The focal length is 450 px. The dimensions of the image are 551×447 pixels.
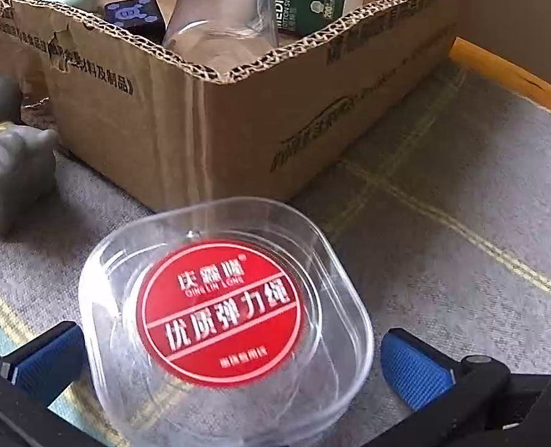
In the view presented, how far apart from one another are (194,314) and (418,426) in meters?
0.065

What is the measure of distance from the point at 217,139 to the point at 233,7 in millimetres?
115

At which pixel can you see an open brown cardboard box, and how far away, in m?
(249, 122), 0.129 m

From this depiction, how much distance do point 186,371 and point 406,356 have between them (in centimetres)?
5.9

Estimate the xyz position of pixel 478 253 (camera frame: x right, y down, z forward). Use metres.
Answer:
(0.091, 0.013, 0.190)

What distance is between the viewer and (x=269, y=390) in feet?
0.340

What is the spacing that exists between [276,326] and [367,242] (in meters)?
0.085

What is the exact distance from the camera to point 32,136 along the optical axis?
15.2 centimetres

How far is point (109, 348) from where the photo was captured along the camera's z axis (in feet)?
0.354

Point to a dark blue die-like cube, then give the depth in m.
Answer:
[134, 15], 0.210 m

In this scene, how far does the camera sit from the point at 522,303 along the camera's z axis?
0.174 metres

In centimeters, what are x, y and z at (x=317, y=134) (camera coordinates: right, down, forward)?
(1.7, -3.4, 17.4)

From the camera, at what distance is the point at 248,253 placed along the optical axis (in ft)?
0.420

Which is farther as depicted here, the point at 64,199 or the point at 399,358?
the point at 64,199

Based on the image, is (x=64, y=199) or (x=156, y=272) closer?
(x=156, y=272)

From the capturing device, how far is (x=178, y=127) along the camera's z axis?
0.130 metres

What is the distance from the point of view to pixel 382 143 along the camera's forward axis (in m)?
0.232

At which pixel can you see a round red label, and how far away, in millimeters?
(223, 324), 113 millimeters

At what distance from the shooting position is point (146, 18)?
20.9 cm

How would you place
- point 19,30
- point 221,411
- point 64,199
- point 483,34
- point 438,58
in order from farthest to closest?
point 483,34
point 438,58
point 64,199
point 19,30
point 221,411

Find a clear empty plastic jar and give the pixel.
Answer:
[218,7]
